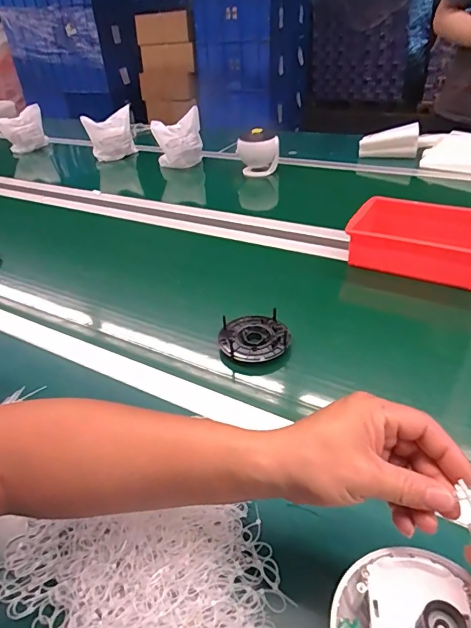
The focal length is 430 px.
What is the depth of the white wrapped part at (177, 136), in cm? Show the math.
Edge pixels: (194, 105), (194, 166)
Actual span ≈ 20.0 cm
Apparent span = 166 − 105 = 61 px
Depth = focal length × actual span ÷ apparent span = 430 × 20.0 ÷ 61 = 141.0 cm
